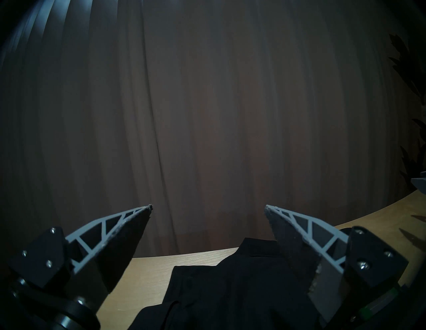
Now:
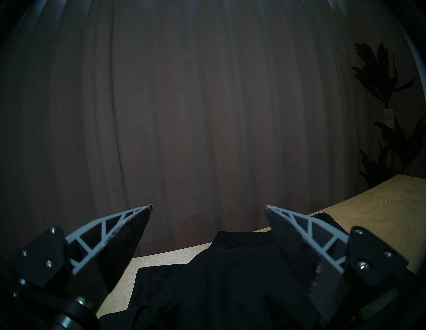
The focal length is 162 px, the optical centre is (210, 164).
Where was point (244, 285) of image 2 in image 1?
[260, 292]
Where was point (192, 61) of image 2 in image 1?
[224, 61]
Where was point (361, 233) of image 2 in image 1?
on the gripper
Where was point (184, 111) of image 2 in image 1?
[217, 112]
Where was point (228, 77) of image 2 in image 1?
[261, 74]
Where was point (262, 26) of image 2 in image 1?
[294, 18]
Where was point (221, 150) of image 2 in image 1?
[255, 149]
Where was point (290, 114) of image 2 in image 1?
[329, 109]
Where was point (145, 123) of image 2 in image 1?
[181, 126]
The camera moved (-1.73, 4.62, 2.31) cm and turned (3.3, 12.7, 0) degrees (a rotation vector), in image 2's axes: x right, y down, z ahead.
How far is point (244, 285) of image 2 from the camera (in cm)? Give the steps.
Match in image 1: (260, 292)
Lens distortion: too large to triangulate
Estimated depth ≈ 19.5 cm
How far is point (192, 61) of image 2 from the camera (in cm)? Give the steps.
Match in image 1: (224, 61)
Lens distortion: too large to triangulate
Estimated depth ≈ 78.9 cm
